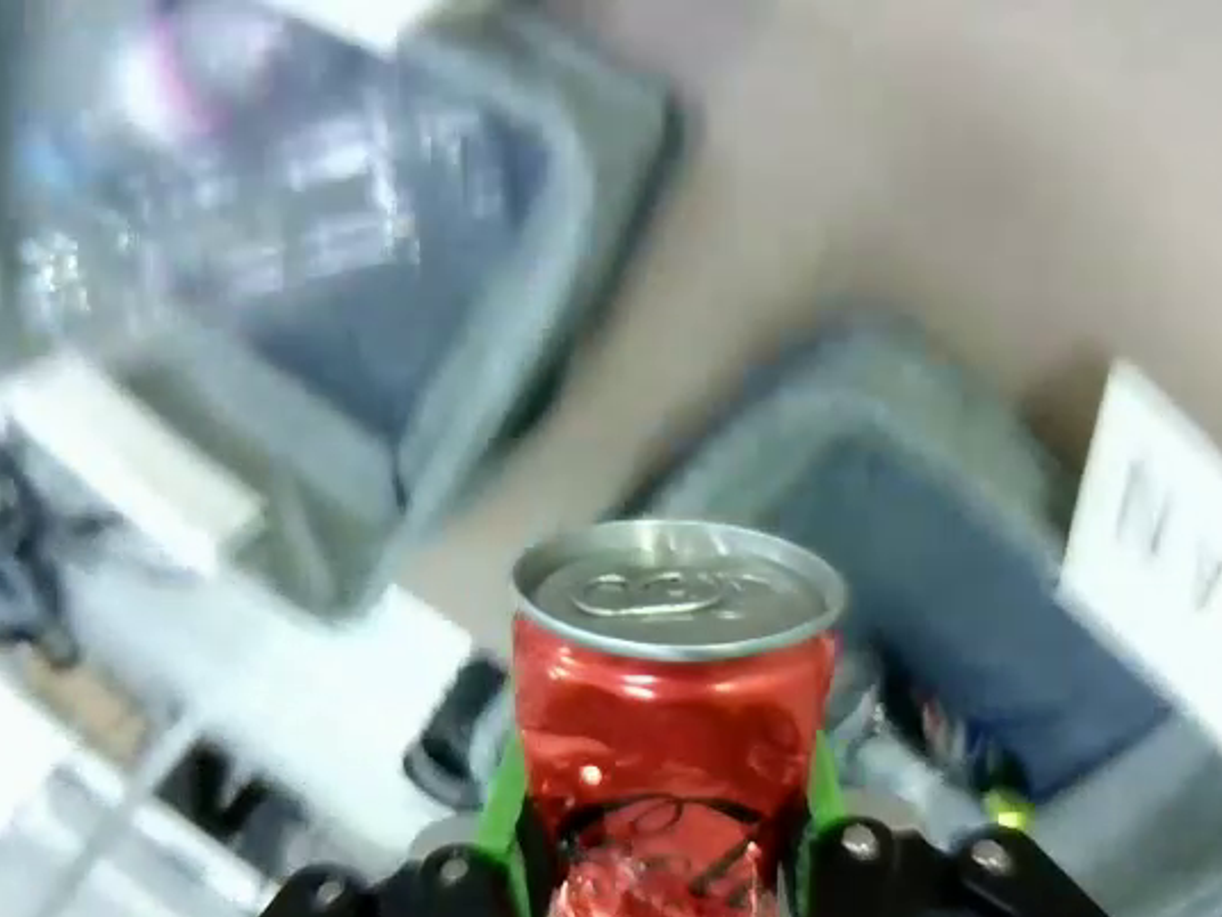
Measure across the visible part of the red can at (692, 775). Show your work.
True size ≈ 4.1 cm
Endpoints: (527, 775), (805, 775)
Size in pixels = 805 − 527 = 278 px
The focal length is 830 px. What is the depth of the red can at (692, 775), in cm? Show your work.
Distance from the camera = focal length × true size / size in pixels = 830 × 4.1 / 278 = 12.2 cm
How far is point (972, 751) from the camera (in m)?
0.32
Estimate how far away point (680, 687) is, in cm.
11.0
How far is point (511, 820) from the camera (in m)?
0.11
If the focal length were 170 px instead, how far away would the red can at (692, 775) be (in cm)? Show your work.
Distance from the camera = focal length × true size / size in pixels = 170 × 4.1 / 278 = 2.5 cm
